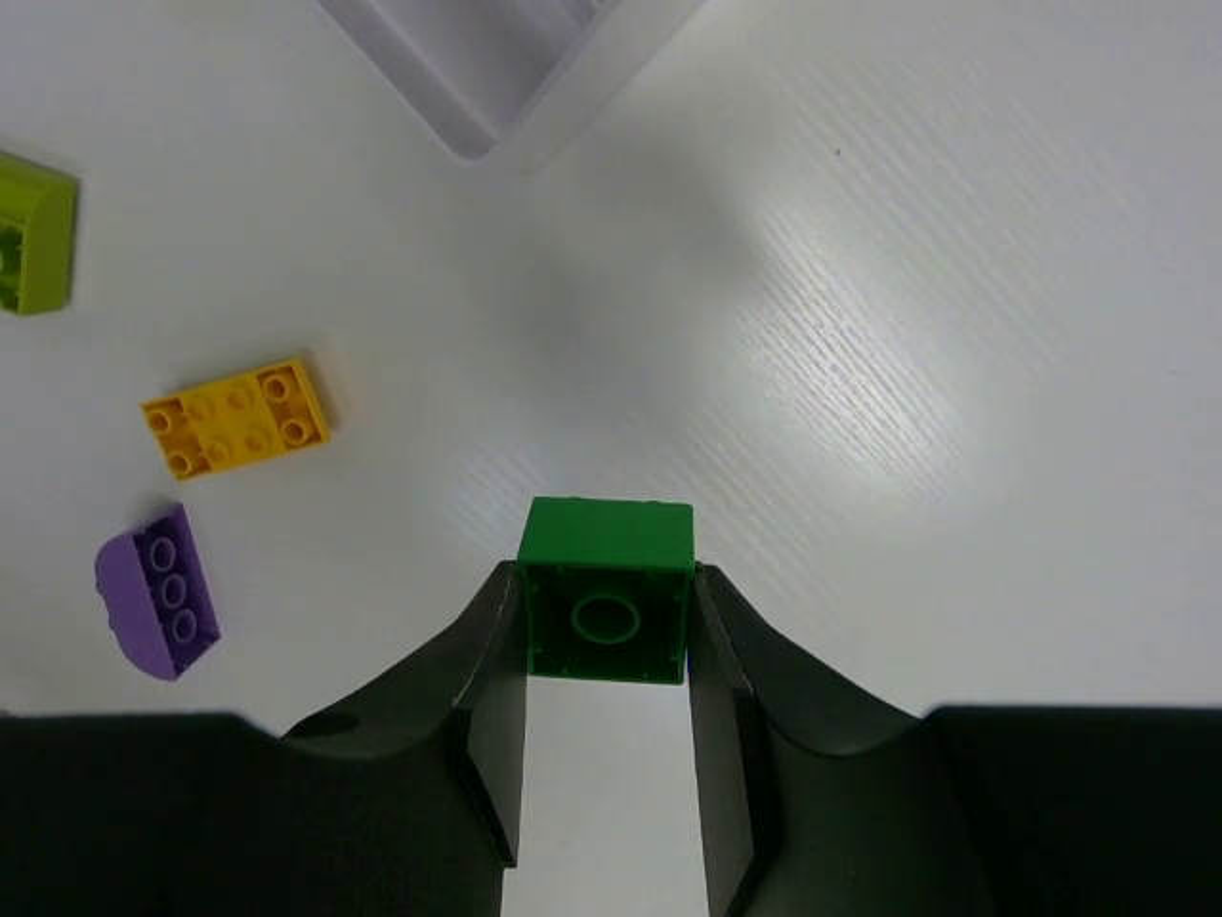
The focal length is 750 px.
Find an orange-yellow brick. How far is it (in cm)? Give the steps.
Position in the image: (249, 419)
Edge pixels: (224, 378), (248, 463)
Size in the image = √((248 - 224)² + (463 - 378)²) = 88 px
Physical size ≈ 3.1 cm
Distance from the camera = focal length × physical size / size in the image = 750 × 3.1 / 88 = 26.4 cm
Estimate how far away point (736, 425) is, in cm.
27.3
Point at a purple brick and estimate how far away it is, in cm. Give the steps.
Position in the image: (149, 574)
Edge pixels: (134, 529), (179, 673)
Size in the image = √((179 - 134)² + (673 - 529)²) = 151 px
Physical size ≈ 6.1 cm
Distance from the camera = focal length × physical size / size in the image = 750 × 6.1 / 151 = 30.3 cm
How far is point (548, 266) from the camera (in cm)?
26.0
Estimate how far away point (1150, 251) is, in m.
0.243
